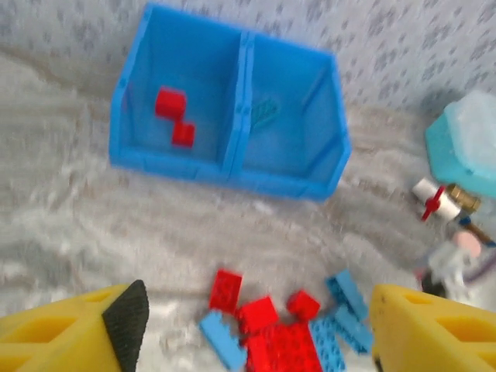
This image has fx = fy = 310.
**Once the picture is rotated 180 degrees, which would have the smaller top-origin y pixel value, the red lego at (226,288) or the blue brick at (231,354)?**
the blue brick

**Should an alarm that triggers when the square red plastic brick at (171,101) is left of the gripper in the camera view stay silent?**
no

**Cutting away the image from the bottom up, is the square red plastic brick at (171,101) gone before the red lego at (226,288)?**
no

